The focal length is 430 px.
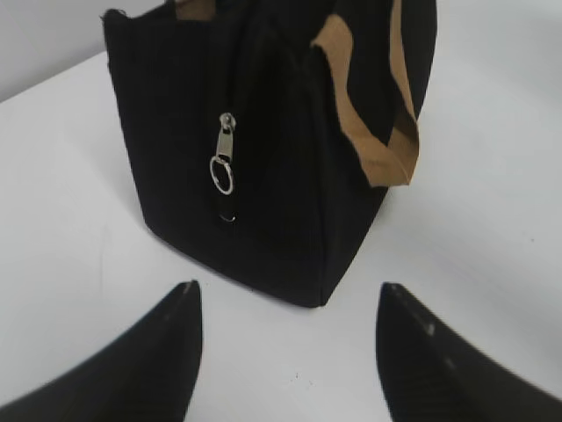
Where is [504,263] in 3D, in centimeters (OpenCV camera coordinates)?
(16.0, 4.7, 31.6)

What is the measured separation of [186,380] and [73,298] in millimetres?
250

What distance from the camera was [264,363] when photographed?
0.929ft

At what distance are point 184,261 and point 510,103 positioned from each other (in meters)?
0.338

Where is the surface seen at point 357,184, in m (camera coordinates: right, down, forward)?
(0.047, -0.009, 0.270)

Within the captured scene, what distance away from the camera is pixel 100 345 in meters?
0.299

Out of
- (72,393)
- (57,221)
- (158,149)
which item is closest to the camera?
(72,393)

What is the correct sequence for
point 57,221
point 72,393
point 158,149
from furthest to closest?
point 57,221 > point 158,149 > point 72,393

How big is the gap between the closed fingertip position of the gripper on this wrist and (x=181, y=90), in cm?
15.0

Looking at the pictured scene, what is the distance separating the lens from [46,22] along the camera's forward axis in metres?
0.462

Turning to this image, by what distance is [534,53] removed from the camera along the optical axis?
461mm

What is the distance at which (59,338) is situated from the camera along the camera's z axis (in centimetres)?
29.9

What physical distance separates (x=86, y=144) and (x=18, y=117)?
0.282 ft

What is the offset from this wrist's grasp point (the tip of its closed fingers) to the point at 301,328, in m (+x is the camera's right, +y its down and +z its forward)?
(0.010, 0.056, 0.174)

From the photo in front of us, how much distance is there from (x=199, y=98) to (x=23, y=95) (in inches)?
12.78

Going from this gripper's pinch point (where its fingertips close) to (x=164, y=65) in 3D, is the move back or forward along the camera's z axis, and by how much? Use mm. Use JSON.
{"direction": "forward", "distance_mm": 102}

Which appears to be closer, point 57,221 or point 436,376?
point 436,376

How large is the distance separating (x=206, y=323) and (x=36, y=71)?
36.1 cm

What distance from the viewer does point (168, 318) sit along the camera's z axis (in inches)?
3.71

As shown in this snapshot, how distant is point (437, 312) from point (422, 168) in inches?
5.04

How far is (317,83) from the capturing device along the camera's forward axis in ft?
0.658

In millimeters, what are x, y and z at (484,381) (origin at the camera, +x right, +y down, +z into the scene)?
(34, 31, 74)

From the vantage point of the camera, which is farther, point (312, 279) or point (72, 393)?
point (312, 279)

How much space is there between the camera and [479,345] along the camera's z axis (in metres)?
0.288

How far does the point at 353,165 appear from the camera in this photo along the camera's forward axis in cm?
25.5

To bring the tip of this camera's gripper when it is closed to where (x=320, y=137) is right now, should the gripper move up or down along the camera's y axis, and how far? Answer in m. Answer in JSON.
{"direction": "up", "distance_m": 0.063}

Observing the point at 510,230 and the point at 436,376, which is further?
the point at 510,230
